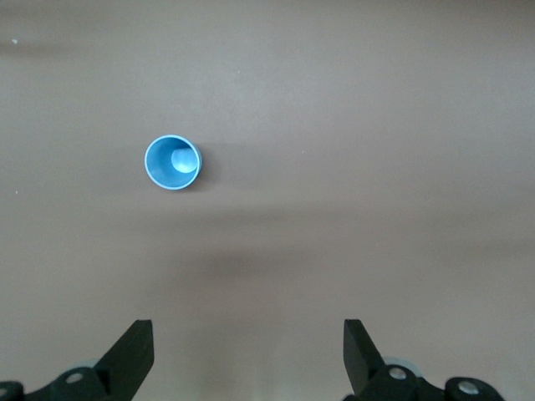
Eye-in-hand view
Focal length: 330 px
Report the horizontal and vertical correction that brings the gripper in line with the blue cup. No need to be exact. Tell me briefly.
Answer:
Shift it 0.16 m to the left and 0.10 m up.
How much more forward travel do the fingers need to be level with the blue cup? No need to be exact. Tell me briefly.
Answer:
The blue cup: 0.41 m.
